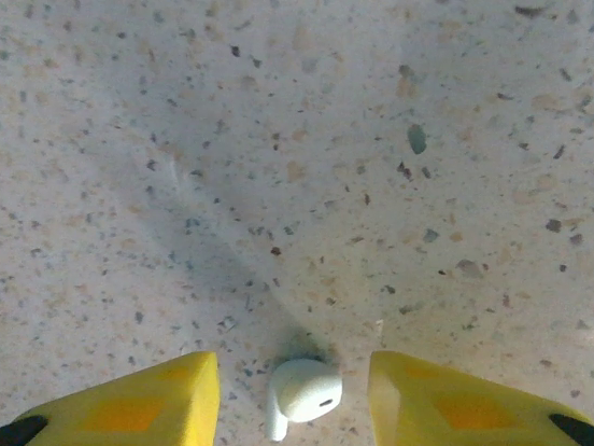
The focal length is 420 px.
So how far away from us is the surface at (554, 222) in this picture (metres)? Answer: Around 0.078 m.
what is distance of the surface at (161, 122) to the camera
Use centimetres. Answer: Depth: 10.0 cm.
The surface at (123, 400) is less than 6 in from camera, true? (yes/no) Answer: yes
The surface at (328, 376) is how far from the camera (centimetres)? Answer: Around 10.2 cm.
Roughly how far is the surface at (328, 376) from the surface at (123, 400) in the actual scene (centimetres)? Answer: I get 4.9 cm.
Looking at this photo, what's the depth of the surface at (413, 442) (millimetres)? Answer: The surface at (413, 442) sits about 64 mm away.
